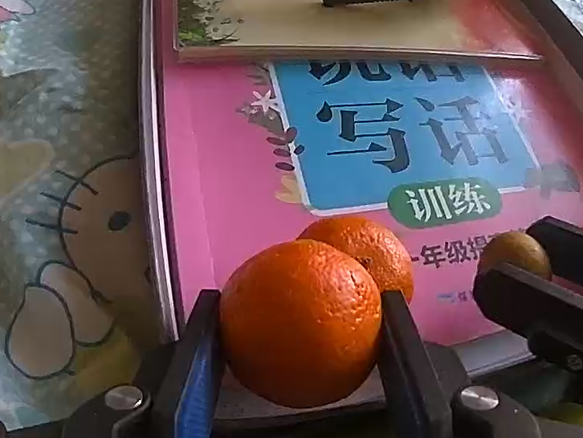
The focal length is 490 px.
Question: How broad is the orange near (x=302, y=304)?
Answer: 3.5 cm

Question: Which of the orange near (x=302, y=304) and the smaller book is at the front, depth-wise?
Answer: the orange

